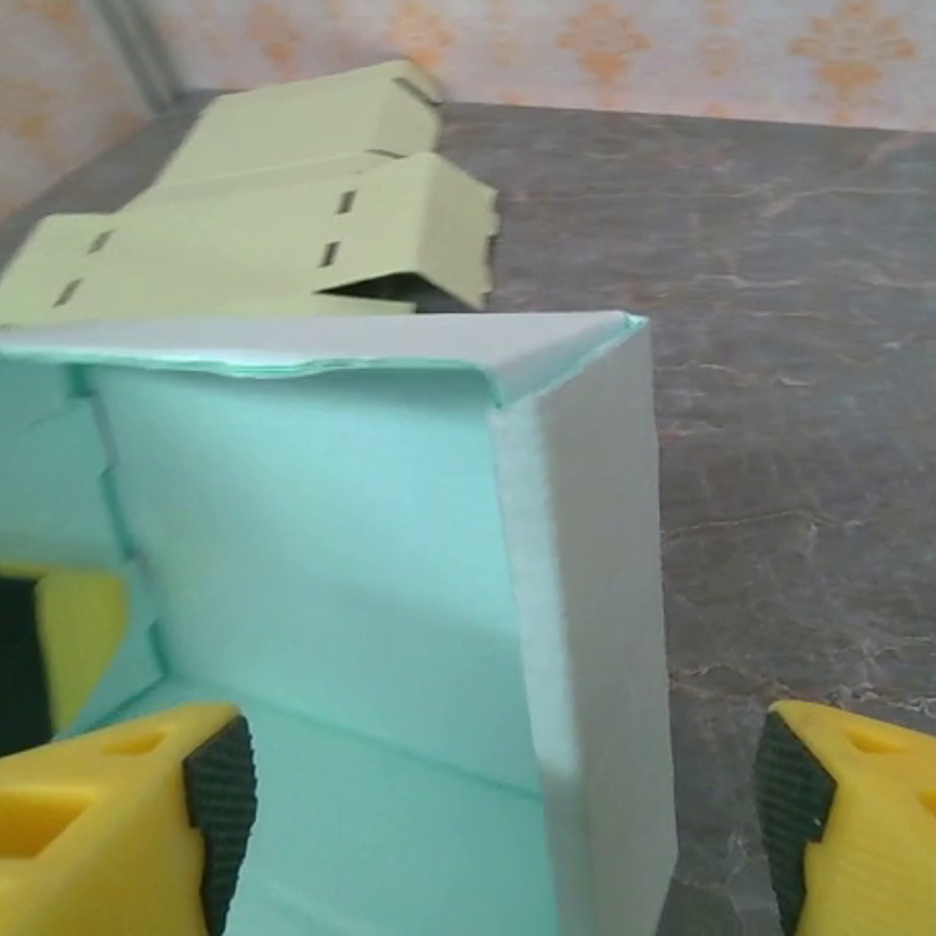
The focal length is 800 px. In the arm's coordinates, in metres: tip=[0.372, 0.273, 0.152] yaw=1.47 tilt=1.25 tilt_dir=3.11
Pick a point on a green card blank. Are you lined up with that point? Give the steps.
Green card blank: at (248, 220)
Where the gripper would land if lowered straight down: (539, 812)
Gap right in the picture ≈ -0.157 m
Gap up in the picture ≈ 0.340 m
Picture right, in the arm's axes = (cos(yaw), sin(yaw)) = (cos(1.47), sin(1.47)) = (0.101, 0.995)
Picture up, in the arm's axes = (-sin(yaw), cos(yaw)) = (-0.995, 0.101)
Move = gap right × picture right + gap up × picture up = -0.157 × (0.101, 0.995) + 0.340 × (-0.995, 0.101) = (-0.354, -0.122) m
New position = tip + move = (0.372, 0.273) + (-0.354, -0.122) = (0.018, 0.151) m
Length of the move = √((-0.354)² + (-0.122)²) = 0.374 m
Lined up (within 0.02 m)? 0.374 ≥ 0.02, so no
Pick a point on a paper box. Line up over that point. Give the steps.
Paper box: at (310, 547)
Where the gripper would land if lowered straight down: (539, 812)
Gap right in the picture ≈ -0.052 m
Gap up in the picture ≈ 0.068 m
Picture right, in the arm's axes = (cos(yaw), sin(yaw)) = (cos(1.47), sin(1.47)) = (0.101, 0.995)
Picture up, in the arm's axes = (-sin(yaw), cos(yaw)) = (-0.995, 0.101)
Move = gap right × picture right + gap up × picture up = -0.052 × (0.101, 0.995) + 0.068 × (-0.995, 0.101) = (-0.073, -0.045) m
New position = tip + move = (0.372, 0.273) + (-0.073, -0.045) = (0.299, 0.228) m
Length of the move = √((-0.073)² + (-0.045)²) = 0.086 m
Already lined up (within 0.02 m)? 0.086 ≥ 0.02, so no
